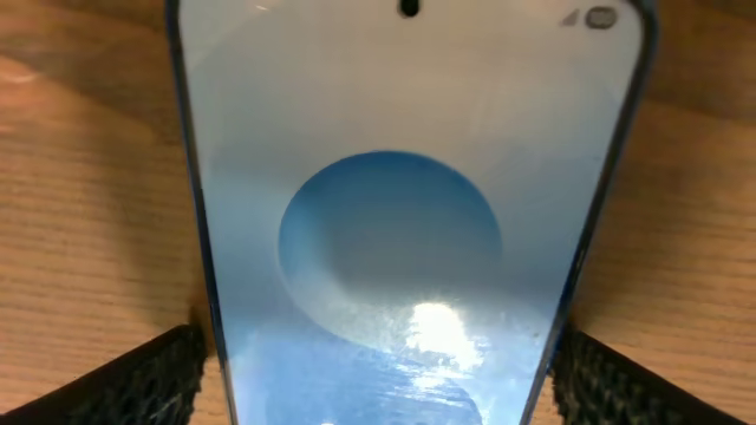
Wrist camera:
* **delta to the phone at pixel column 390, row 177 (gripper frame):** 0.003 m to the right, 0.047 m up, 0.005 m back
